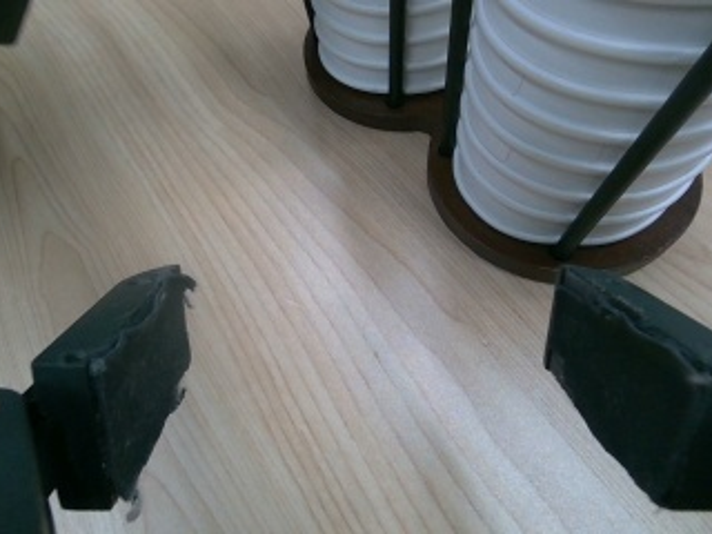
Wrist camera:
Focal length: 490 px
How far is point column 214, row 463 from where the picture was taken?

Around 170 mm

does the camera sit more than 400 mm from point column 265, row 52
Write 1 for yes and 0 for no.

0

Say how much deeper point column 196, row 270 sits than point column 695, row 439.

Around 142 mm

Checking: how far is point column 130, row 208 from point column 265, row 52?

Around 118 mm

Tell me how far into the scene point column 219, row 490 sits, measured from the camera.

Around 166 mm

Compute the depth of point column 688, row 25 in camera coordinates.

Around 106 mm

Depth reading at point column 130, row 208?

Around 227 mm

